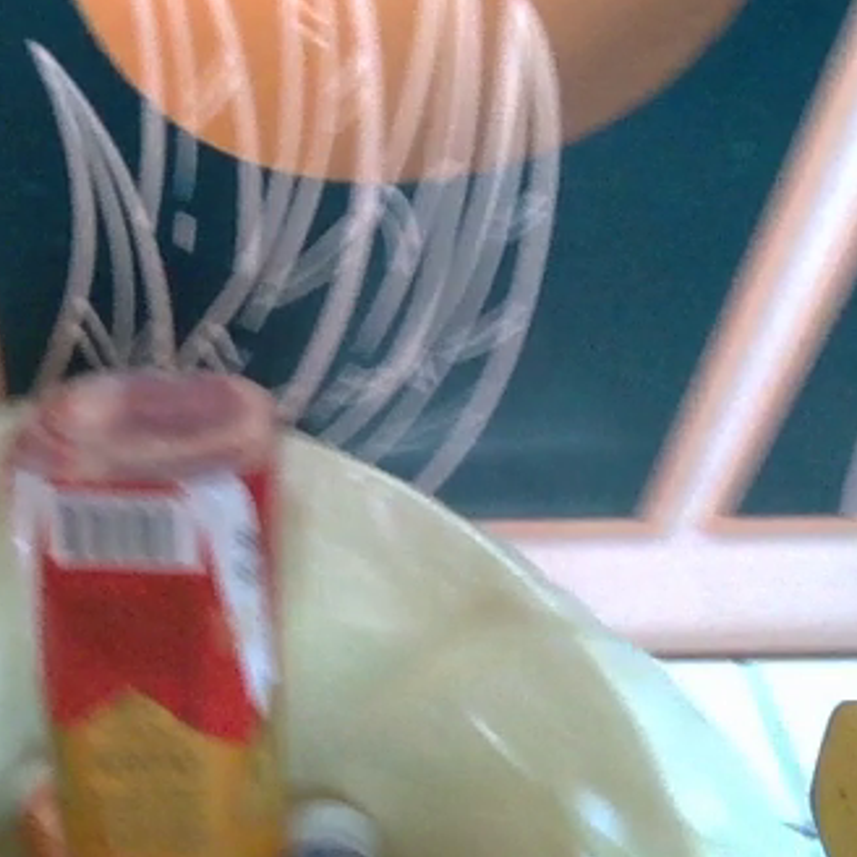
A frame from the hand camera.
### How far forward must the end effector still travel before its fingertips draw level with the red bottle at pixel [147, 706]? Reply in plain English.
The forward offset of the red bottle at pixel [147, 706] from the gripper's fingertips along the gripper's axis is 12.2 centimeters.

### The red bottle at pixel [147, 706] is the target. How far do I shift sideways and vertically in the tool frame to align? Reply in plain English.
The alignment correction needed for the red bottle at pixel [147, 706] in gripper coordinates is 3.8 centimeters to the left and 11.5 centimeters down.

